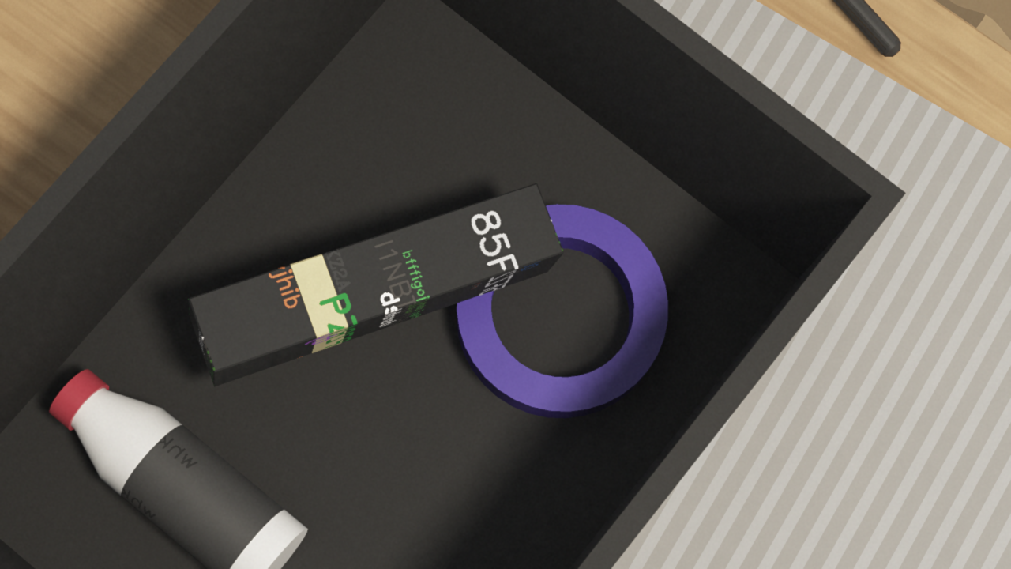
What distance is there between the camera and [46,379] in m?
0.929

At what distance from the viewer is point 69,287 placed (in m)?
0.859

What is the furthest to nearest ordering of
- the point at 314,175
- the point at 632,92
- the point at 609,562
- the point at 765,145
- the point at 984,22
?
the point at 984,22, the point at 314,175, the point at 632,92, the point at 765,145, the point at 609,562

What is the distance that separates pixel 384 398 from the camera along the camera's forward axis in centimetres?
93.6

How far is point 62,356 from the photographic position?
3.037 feet

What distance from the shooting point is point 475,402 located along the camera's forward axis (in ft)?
3.074

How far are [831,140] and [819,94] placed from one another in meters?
0.192

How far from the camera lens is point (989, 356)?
957mm

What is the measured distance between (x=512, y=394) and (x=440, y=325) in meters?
0.061

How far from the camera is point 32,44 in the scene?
97.7 cm

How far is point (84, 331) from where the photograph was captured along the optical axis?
927 millimetres

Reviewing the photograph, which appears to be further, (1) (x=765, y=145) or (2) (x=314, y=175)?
(2) (x=314, y=175)

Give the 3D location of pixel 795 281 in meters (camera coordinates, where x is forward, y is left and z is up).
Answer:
(0.959, -0.159, 0.002)

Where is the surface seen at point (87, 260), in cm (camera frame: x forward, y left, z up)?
(85.5, 20.4, 1.2)

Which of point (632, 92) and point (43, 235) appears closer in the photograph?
point (43, 235)

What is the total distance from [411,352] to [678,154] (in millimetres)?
178

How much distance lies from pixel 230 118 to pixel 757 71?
301 mm
